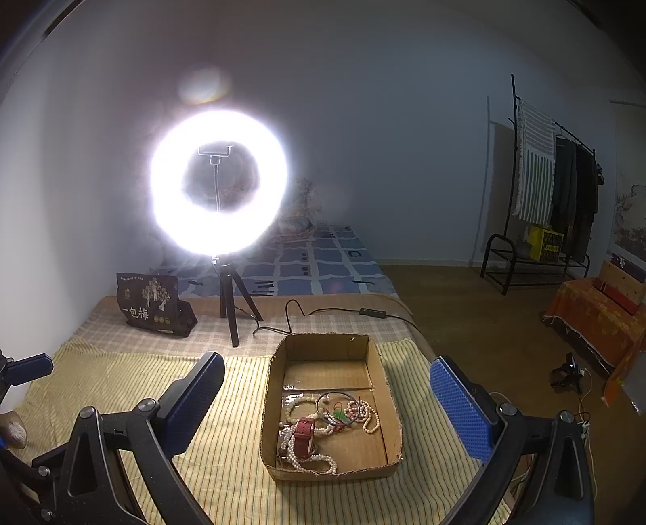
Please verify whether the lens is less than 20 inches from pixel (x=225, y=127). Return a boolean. True
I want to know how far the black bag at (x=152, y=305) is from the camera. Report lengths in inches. 19.6 inches
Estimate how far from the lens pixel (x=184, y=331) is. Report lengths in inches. 20.5 inches
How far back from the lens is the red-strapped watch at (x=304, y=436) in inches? 10.3 inches
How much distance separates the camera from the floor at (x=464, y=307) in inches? 52.9 inches
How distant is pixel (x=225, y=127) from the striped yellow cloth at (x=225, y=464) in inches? 21.6 inches
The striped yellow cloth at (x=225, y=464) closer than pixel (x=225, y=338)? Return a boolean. True
